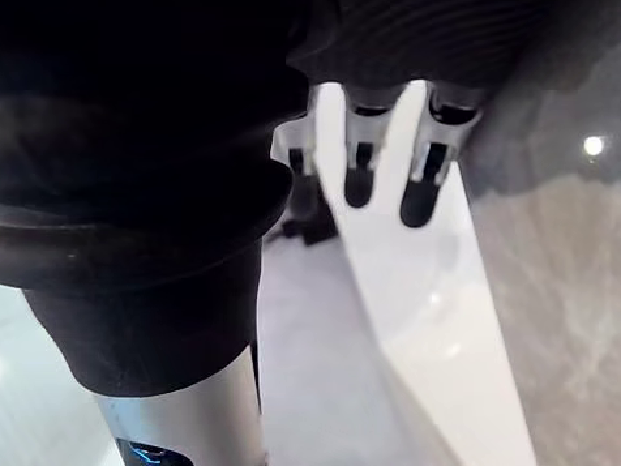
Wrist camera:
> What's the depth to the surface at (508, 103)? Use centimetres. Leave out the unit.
11.8
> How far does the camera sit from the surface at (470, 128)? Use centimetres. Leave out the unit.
13.7
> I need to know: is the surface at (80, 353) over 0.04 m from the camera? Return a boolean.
True
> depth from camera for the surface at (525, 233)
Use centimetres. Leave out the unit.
13.3
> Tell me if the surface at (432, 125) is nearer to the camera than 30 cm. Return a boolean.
True
